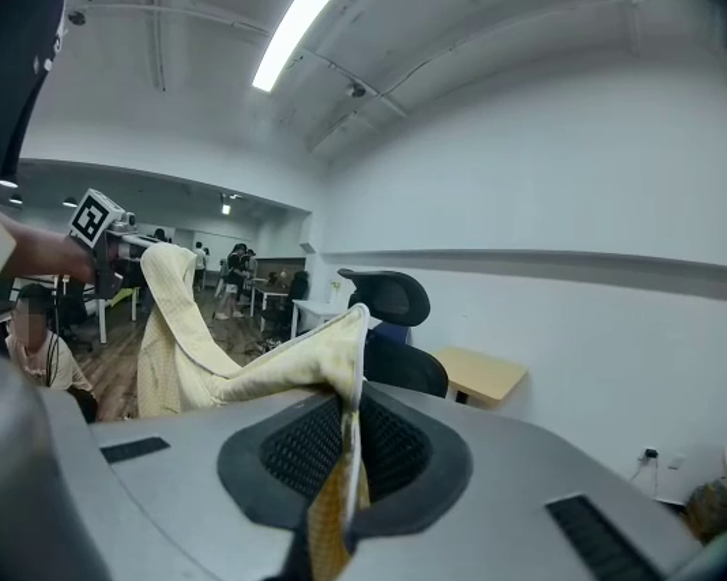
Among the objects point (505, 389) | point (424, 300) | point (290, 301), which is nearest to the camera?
point (424, 300)

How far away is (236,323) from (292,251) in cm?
221.7

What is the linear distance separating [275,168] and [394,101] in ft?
6.314

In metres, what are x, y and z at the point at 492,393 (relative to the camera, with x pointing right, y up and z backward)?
(0.578, -0.468, -0.798)

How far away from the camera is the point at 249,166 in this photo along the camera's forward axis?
96.29 inches

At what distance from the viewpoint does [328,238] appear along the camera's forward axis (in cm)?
304.5

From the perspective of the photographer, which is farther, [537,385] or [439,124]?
[439,124]

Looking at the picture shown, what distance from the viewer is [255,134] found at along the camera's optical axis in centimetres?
236.1

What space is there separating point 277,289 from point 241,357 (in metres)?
1.749

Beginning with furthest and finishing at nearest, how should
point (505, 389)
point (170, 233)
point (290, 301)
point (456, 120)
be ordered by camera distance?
point (170, 233) > point (290, 301) > point (456, 120) > point (505, 389)

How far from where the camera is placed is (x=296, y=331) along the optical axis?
3203 mm

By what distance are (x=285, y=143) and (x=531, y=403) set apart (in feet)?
13.587

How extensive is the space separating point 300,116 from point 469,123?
229.6cm

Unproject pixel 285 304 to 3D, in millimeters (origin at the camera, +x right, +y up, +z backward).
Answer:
(-1405, -251, -3569)

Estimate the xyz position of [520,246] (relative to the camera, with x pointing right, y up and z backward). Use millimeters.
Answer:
(1008, 270, -1130)

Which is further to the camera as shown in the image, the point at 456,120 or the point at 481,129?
the point at 456,120

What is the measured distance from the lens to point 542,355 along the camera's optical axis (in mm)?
1068

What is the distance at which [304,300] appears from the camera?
343.1 centimetres

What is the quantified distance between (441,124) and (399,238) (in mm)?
1194

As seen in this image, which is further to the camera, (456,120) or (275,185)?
(275,185)

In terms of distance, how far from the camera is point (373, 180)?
230.0cm

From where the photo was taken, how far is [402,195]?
1950 mm

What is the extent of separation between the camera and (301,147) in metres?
2.817
